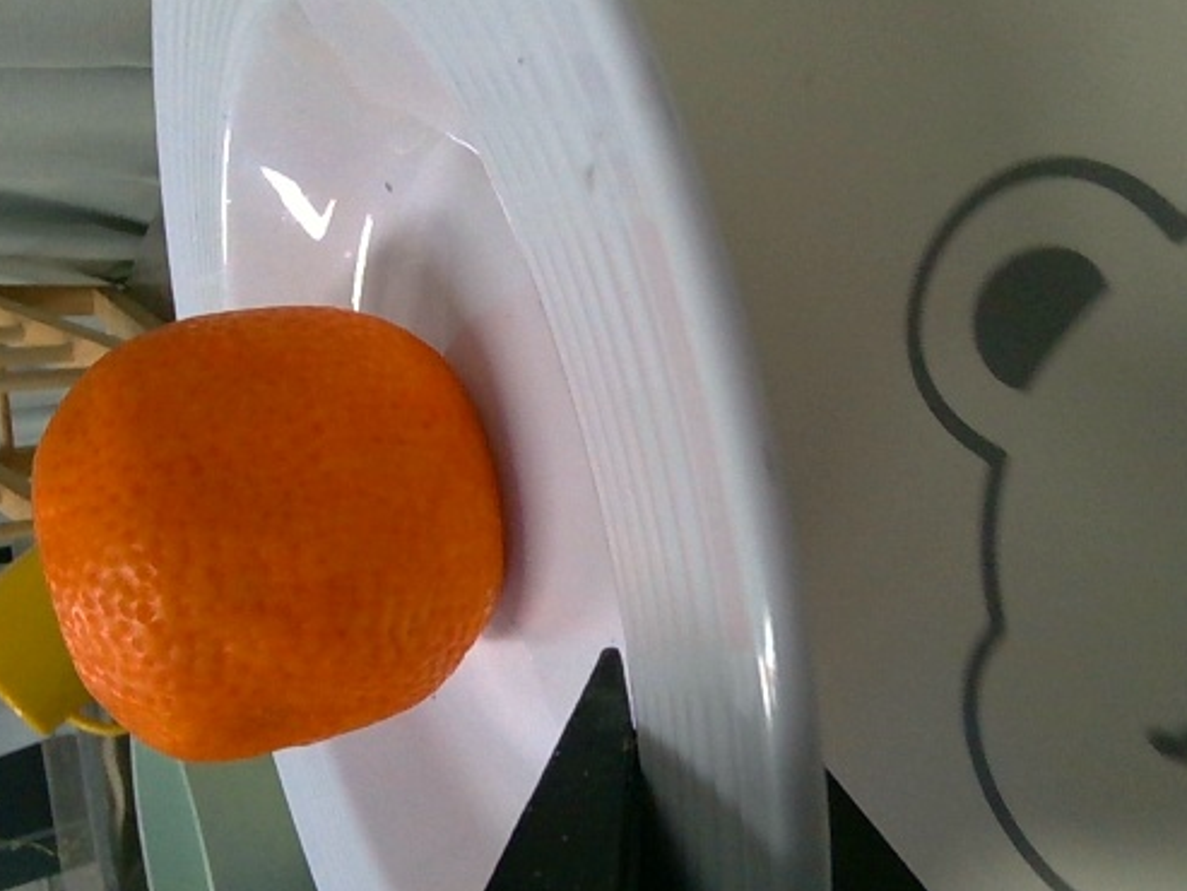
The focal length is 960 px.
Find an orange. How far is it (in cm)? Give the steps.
Position in the image: (263, 485)
Endpoints: (49, 578), (493, 471)
Size in the image = √((493 − 49)² + (578 − 471)²) = 457 px
True size ≈ 6.4 cm
Depth = focal length × true size ÷ size in the image = 960 × 6.4 ÷ 457 = 13.4 cm
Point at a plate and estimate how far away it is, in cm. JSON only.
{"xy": [420, 133], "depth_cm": 15.3}
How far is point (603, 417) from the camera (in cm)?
7.4
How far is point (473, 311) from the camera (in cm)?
15.5
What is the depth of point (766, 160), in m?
0.134
